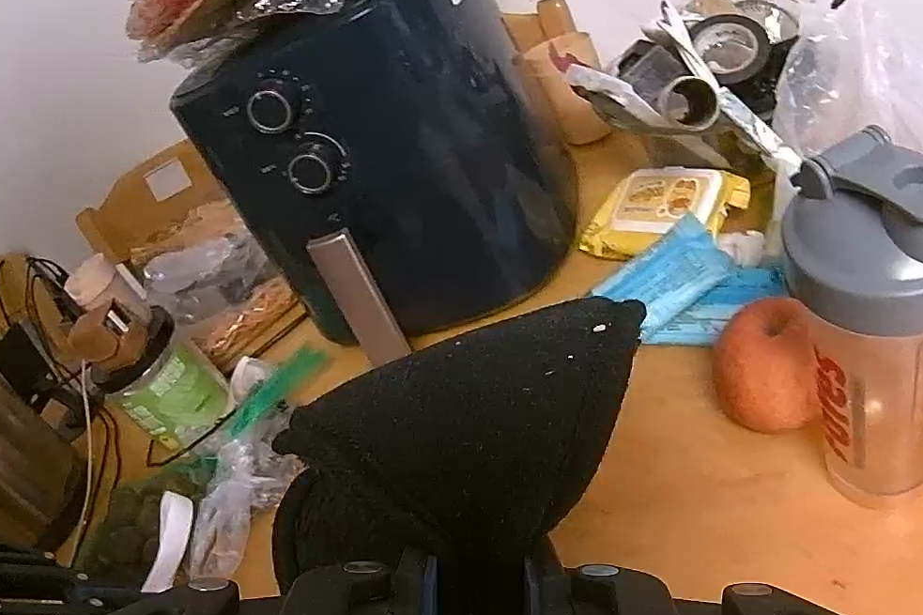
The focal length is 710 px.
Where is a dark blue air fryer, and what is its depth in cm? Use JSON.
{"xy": [386, 123], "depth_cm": 43.9}
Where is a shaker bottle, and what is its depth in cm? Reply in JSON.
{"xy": [882, 228], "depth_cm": 22.0}
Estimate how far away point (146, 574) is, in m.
0.50
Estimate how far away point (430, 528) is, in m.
0.12
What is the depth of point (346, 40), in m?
0.40
